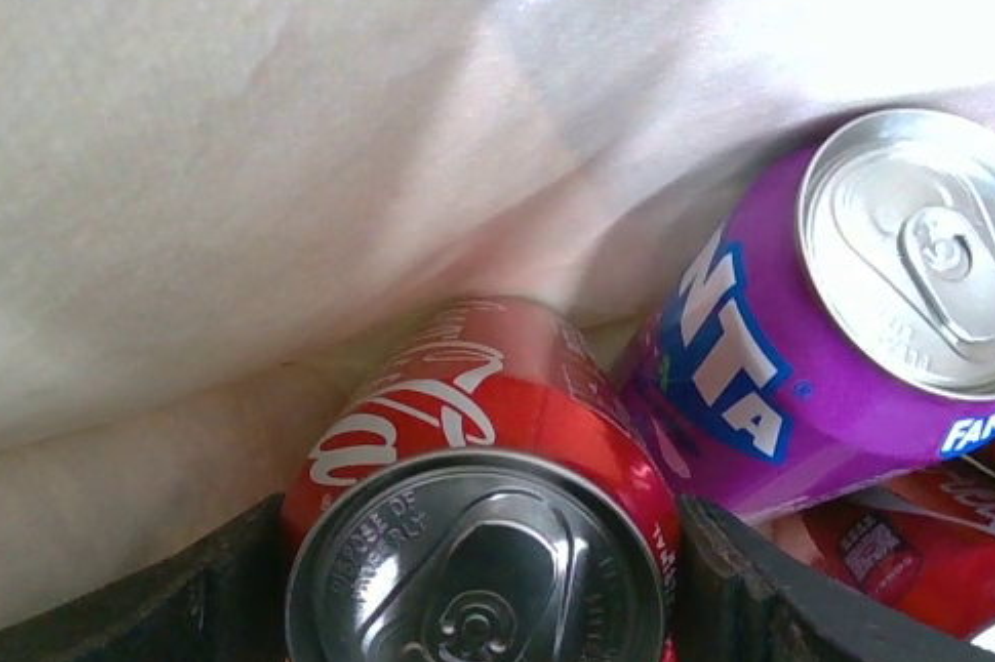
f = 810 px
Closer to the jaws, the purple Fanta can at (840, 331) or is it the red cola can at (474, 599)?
red cola can
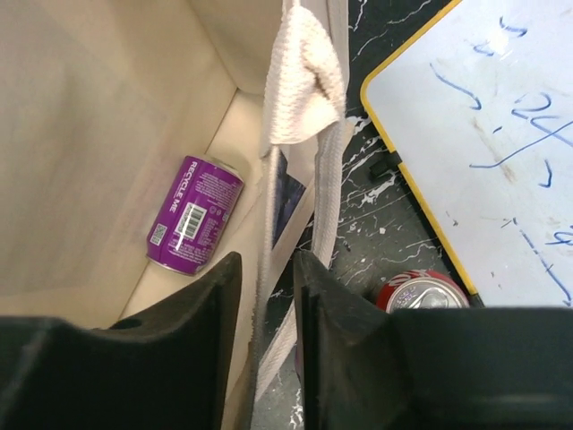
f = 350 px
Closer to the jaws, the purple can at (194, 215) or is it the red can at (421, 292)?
red can
